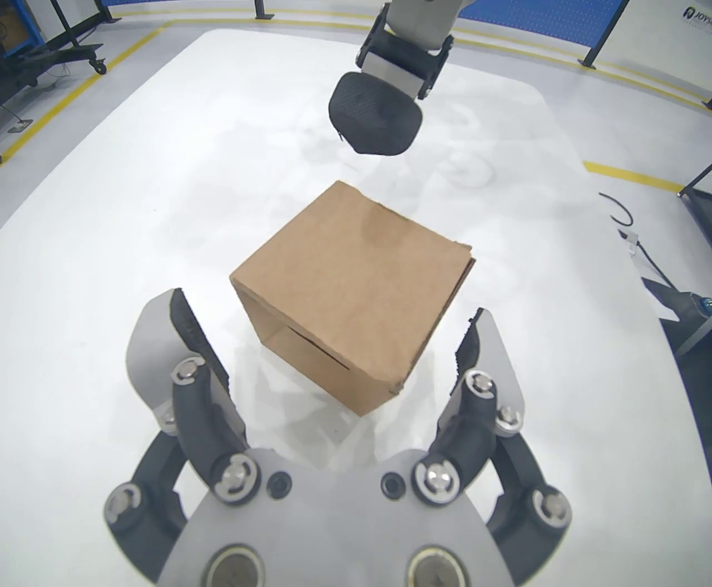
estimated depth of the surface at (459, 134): 329 millimetres
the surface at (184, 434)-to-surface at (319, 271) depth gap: 39 millimetres
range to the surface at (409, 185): 270 millimetres
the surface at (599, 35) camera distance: 1919 millimetres
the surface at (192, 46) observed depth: 398 millimetres
